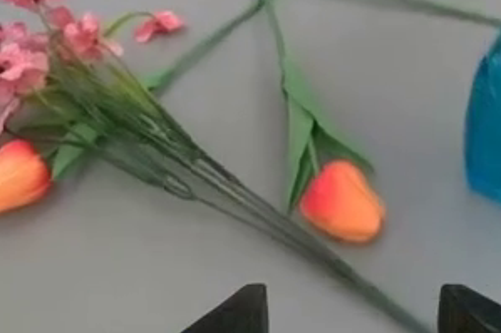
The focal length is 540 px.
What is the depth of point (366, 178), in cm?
31.3
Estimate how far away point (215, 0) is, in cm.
40.6
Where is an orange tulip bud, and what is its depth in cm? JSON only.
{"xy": [9, 181], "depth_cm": 28.0}
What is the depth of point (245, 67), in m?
0.36
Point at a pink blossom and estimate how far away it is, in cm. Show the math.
Position in the image: (166, 22)
Edges: (135, 33), (179, 17)
Size in the image = √((179 − 135)² + (33 − 17)²) = 47 px
Actual size ≈ 3.3 cm
Distance = focal length × actual size / size in the image = 540 × 3.3 / 47 = 37.9 cm
